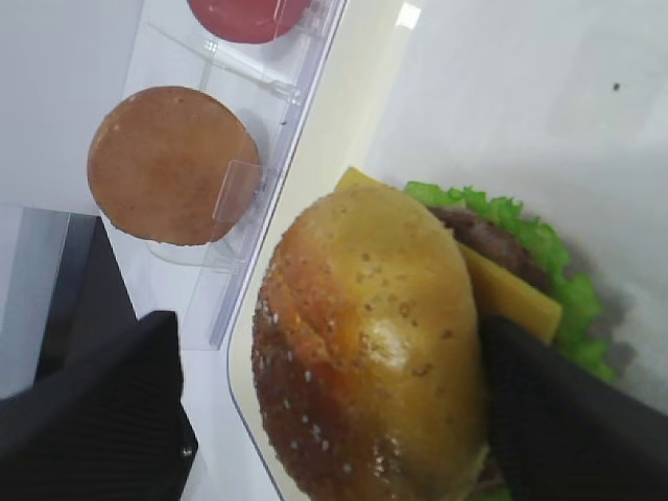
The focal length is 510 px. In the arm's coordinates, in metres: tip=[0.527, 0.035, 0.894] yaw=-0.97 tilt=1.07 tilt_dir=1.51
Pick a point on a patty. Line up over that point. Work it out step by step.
Patty: at (478, 234)
Spot straight below the gripper: (334, 339)
Error right in the image ≈ 0.016 m
Error up in the image ≈ 0.028 m
Image right, in the arm's axes = (cos(yaw), sin(yaw)) = (cos(-0.97), sin(-0.97)) = (0.565, -0.825)
Image up, in the arm's axes = (-sin(yaw), cos(yaw)) = (0.825, 0.565)
Move = error right × image right + error up × image up = 0.016 × (0.565, -0.825) + 0.028 × (0.825, 0.565) = (0.032, 0.003) m
Goal = tip + move = (0.527, 0.035) + (0.032, 0.003) = (0.559, 0.038) m
Distance to move = √(0.032² + 0.003²) = 0.032 m
Lined up to begin with (within 0.02 m)? 0.032 ≥ 0.02, so no
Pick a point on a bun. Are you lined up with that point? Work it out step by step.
Bun: at (367, 370)
Spot straight below the gripper: (334, 339)
Error right in the image ≈ 0.022 m
Error up in the image ≈ -0.005 m
Image right, in the arm's axes = (cos(yaw), sin(yaw)) = (cos(-0.97), sin(-0.97)) = (0.565, -0.825)
Image up, in the arm's axes = (-sin(yaw), cos(yaw)) = (0.825, 0.565)
Move = error right × image right + error up × image up = 0.022 × (0.565, -0.825) + (-0.005) × (0.825, 0.565) = (0.008, -0.021) m
Goal = tip + move = (0.527, 0.035) + (0.008, -0.021) = (0.535, 0.014) m
Distance to move = √(0.008² + (-0.021)²) = 0.022 m
Lined up (within 0.02 m)? 0.022 ≥ 0.02, so no
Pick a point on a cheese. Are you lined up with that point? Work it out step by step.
Cheese: at (504, 294)
Spot straight below the gripper: (334, 339)
Error right in the image ≈ 0.027 m
Error up in the image ≈ 0.011 m
Image right, in the arm's axes = (cos(yaw), sin(yaw)) = (cos(-0.97), sin(-0.97)) = (0.565, -0.825)
Image up, in the arm's axes = (-sin(yaw), cos(yaw)) = (0.825, 0.565)
Move = error right × image right + error up × image up = 0.027 × (0.565, -0.825) + 0.011 × (0.825, 0.565) = (0.024, -0.016) m
Goal = tip + move = (0.527, 0.035) + (0.024, -0.016) = (0.551, 0.019) m
Distance to move = √(0.024² + (-0.016)²) = 0.029 m
Lined up (within 0.02 m)? 0.029 ≥ 0.02, so no
